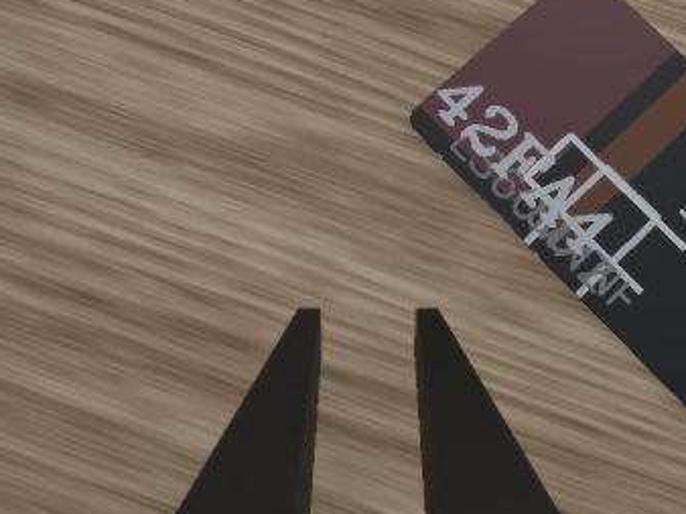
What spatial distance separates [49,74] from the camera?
0.17 m

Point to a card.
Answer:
(644, 189)

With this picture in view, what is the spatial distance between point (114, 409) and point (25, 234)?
40mm

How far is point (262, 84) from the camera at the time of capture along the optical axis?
0.17m

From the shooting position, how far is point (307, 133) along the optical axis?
16.9 cm

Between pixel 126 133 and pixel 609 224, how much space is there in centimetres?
10.2

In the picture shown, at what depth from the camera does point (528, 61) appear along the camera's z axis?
172 mm

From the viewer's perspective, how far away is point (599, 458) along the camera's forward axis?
156 mm

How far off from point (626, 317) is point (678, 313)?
11 millimetres

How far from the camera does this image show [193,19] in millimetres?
174

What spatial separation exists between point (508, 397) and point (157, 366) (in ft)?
0.23

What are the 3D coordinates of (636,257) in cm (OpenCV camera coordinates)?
(6.0, 0.0, 16.3)

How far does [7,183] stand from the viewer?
16.6 centimetres

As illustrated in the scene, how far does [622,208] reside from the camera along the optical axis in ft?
0.54

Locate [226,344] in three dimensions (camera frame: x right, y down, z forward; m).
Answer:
(-0.023, 0.017, 0.160)
